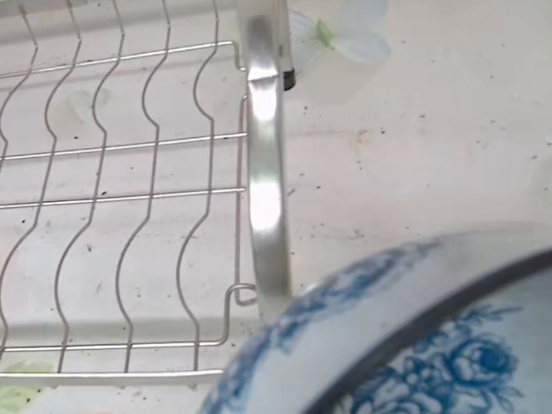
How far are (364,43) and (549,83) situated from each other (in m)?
0.120

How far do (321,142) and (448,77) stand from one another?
9.7 centimetres

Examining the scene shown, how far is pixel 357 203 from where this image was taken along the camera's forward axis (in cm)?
35.7

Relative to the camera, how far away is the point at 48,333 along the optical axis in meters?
0.316

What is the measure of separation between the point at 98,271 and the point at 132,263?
2.3 centimetres

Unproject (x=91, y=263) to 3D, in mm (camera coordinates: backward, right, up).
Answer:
(-343, -120, -35)

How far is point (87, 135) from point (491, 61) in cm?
28.7

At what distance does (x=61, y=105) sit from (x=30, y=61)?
71 mm

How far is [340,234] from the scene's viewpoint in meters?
0.345

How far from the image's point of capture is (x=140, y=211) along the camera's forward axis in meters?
0.363

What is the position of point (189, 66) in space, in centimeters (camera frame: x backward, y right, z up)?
(-44.1, -7.1, 10.2)

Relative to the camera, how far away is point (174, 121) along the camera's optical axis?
40.7 centimetres

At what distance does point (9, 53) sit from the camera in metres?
0.472

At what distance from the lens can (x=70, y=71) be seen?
451 millimetres

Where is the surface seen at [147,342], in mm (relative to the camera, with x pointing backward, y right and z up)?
(-311, -76, -74)

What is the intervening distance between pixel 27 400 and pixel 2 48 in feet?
1.047

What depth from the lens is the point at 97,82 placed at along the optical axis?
0.441 metres

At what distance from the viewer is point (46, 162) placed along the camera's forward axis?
1.298 feet
